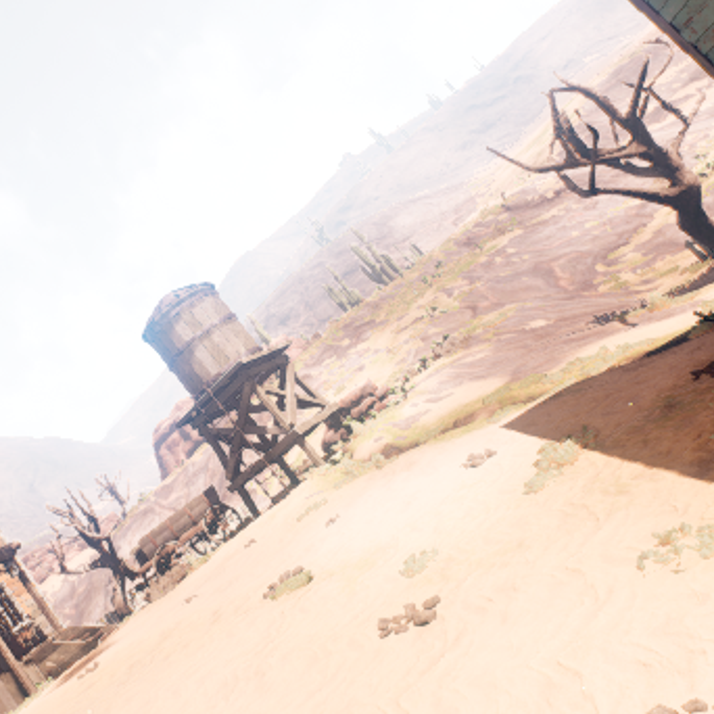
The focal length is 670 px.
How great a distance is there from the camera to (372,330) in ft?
110

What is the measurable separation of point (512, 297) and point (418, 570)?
21.6m

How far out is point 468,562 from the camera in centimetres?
783

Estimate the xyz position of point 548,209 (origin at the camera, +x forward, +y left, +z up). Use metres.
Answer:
(35.61, -9.08, 7.24)

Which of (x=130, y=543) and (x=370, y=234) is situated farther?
(x=370, y=234)

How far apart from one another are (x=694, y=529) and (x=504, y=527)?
8.18 feet

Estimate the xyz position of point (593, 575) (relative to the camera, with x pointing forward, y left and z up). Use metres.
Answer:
(6.12, -1.95, -1.87)

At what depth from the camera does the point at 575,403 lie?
11666 mm

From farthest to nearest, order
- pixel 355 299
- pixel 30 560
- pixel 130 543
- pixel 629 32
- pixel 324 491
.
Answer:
1. pixel 629 32
2. pixel 30 560
3. pixel 355 299
4. pixel 130 543
5. pixel 324 491

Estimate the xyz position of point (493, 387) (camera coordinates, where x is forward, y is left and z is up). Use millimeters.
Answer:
(16477, -3034, -744)

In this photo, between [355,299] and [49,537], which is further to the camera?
[49,537]

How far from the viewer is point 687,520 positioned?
6.25 m

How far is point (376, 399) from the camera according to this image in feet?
73.0

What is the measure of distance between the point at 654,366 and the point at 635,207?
20.7m

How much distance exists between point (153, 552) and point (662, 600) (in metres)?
14.8

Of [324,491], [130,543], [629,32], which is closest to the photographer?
[324,491]

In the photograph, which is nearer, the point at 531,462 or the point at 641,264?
the point at 531,462

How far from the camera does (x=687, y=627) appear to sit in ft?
16.1

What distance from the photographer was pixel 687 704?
4.24 meters

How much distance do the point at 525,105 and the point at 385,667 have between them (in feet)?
280

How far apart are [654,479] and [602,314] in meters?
13.9

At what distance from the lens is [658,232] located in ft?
90.0

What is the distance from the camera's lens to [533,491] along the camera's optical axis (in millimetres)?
8708
